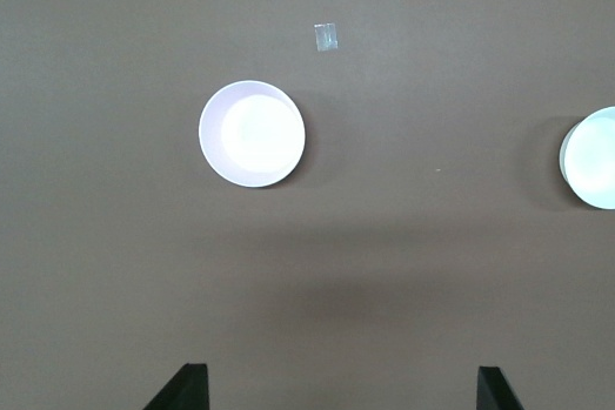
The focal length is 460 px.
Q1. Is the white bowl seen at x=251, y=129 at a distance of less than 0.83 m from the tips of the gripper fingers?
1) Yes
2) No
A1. 1

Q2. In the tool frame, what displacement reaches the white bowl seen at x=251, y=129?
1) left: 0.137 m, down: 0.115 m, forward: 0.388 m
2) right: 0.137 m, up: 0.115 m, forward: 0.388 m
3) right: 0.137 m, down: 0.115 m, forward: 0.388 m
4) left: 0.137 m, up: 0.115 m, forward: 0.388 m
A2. 4

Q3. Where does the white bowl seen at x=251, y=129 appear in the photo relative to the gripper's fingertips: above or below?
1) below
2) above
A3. 2

